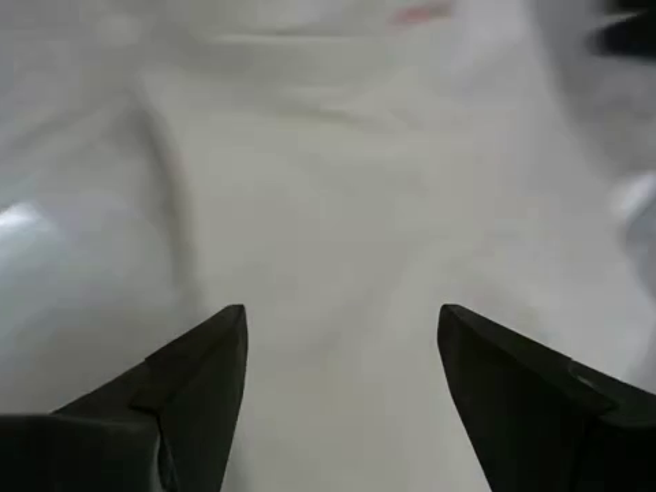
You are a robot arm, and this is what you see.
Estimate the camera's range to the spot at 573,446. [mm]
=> 63 millimeters
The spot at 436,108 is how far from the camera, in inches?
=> 10.1 inches
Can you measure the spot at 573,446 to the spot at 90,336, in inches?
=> 5.6 inches
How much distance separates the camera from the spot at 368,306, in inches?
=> 8.3 inches
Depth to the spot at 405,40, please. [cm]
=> 25.0 centimeters
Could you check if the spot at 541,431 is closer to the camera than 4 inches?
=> yep
